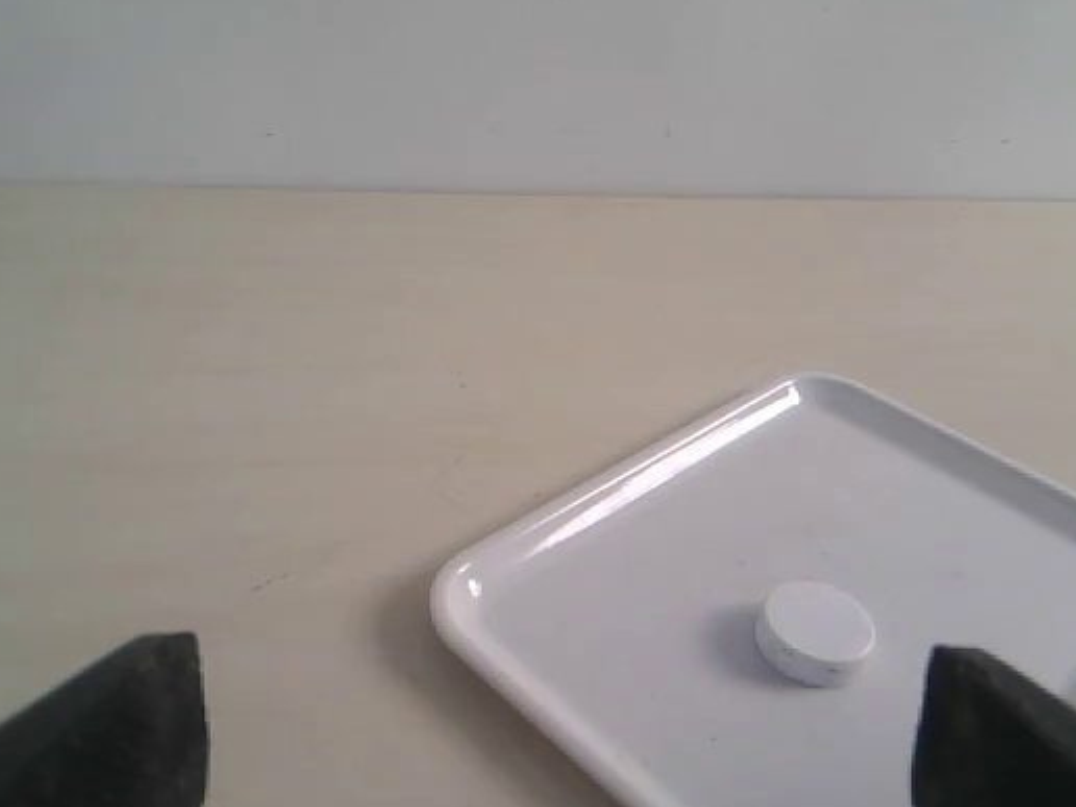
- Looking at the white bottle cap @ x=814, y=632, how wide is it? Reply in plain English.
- I'd put it at 3.7 centimeters.
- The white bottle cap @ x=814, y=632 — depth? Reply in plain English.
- That's 35.7 centimeters.
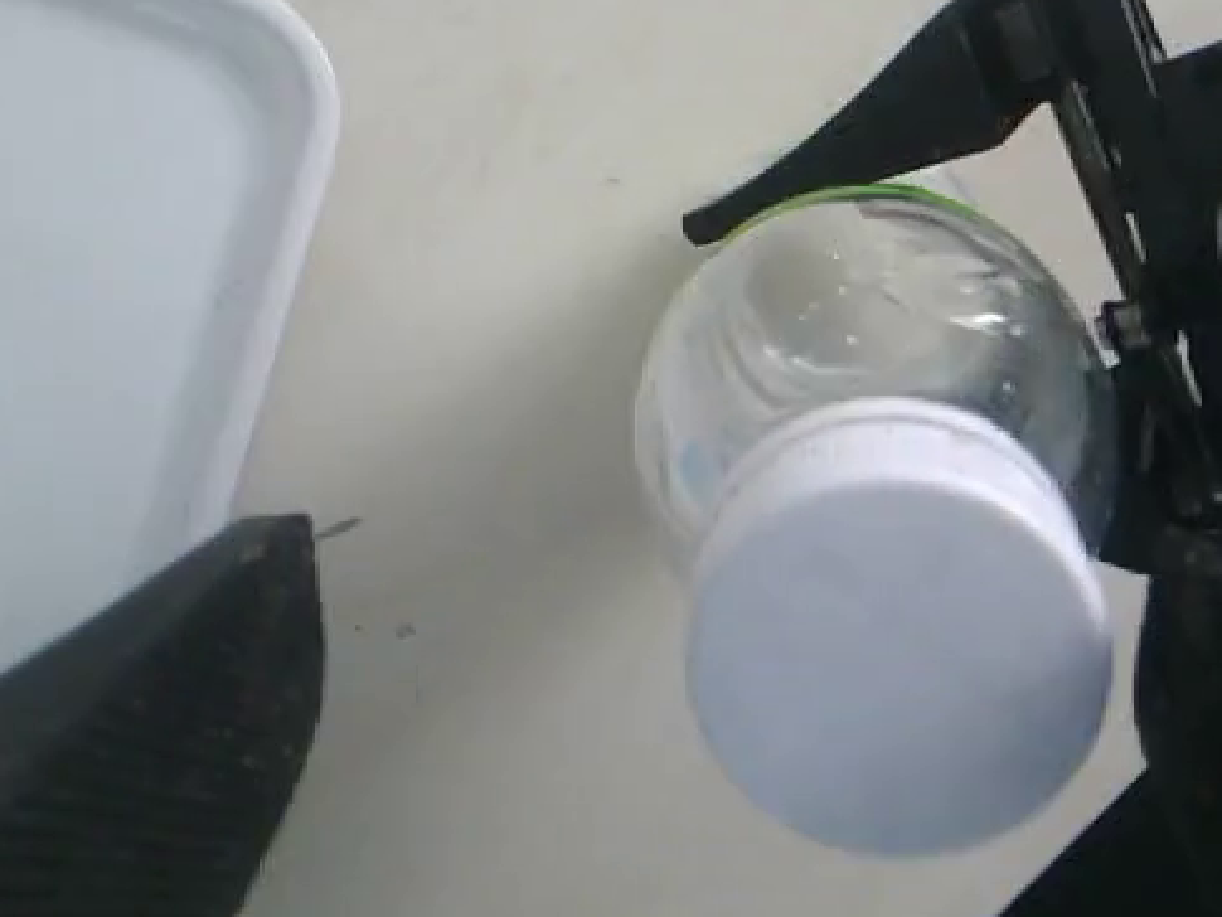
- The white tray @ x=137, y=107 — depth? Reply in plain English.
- That's 30.0 centimeters.
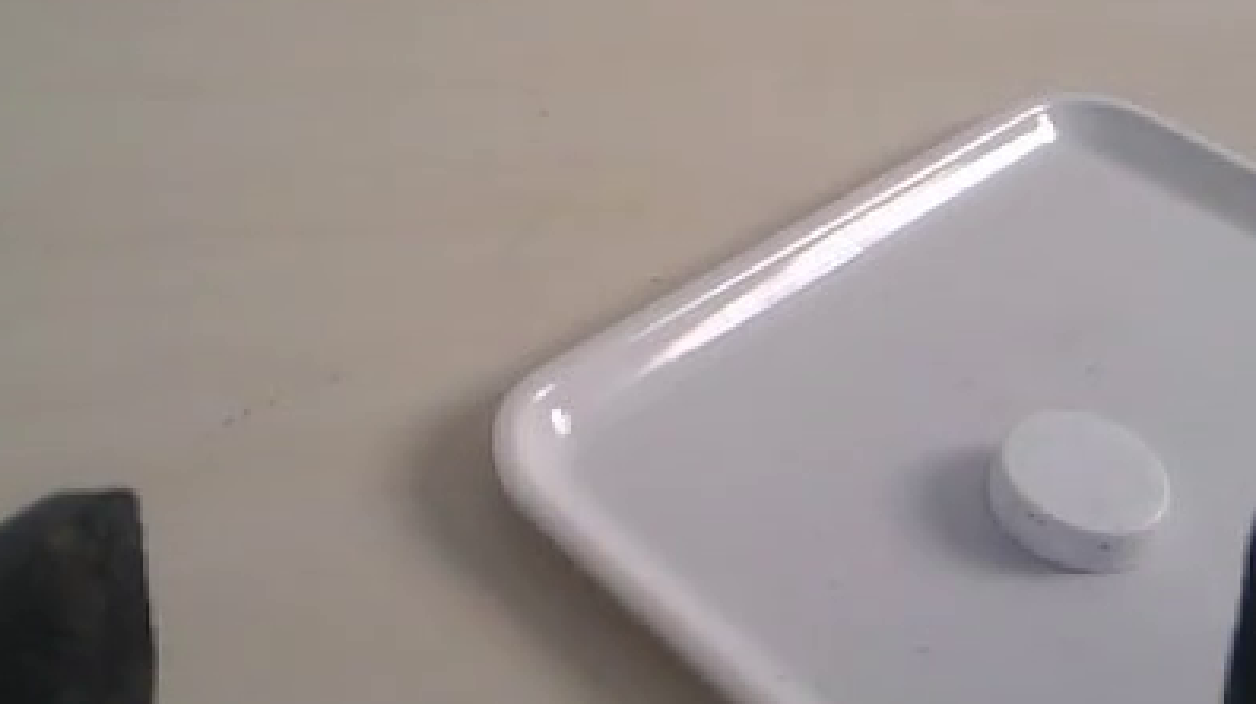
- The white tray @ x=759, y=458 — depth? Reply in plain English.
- That's 37.5 centimeters.
